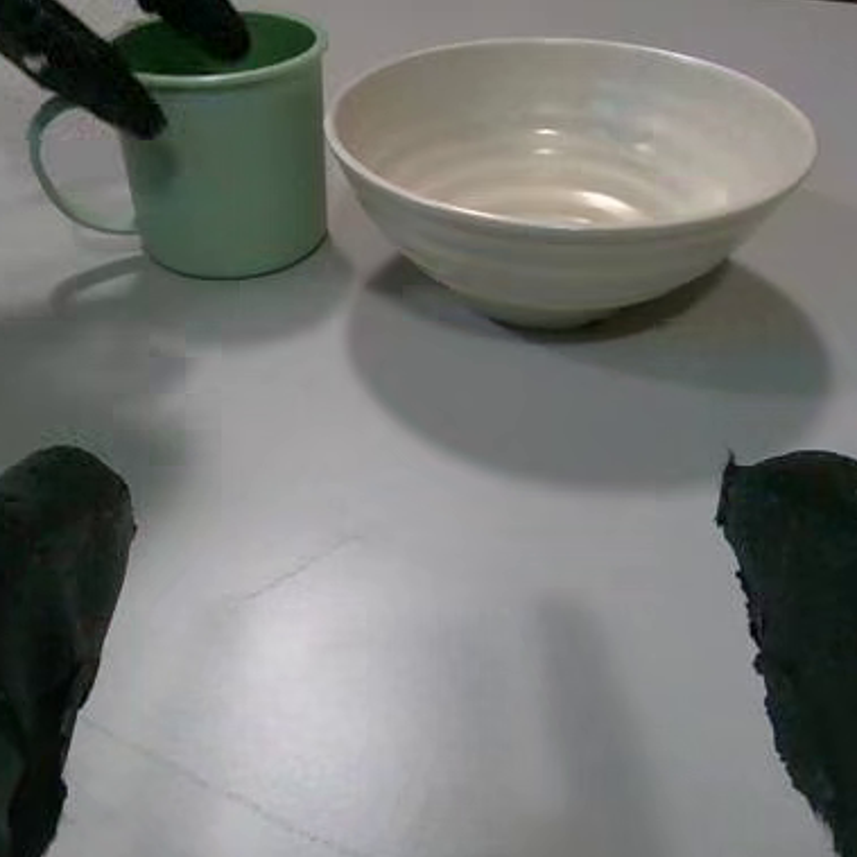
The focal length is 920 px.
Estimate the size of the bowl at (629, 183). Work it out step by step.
Physical span ≈ 13.7 cm
Edges: (351, 183), (799, 183)
Span in the image = 799 - 351 = 448 px
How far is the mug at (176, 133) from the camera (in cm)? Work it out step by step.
Physical span ≈ 9.0 cm
Edges: (176, 35), (176, 272)
Span in the image = 272 - 35 = 237 px
Distance from the camera = focal length * physical span / span in the image = 920 * 9.0 / 237 = 34.9 cm
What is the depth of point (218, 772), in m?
0.21
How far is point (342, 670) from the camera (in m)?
0.22
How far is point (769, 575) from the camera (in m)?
0.09
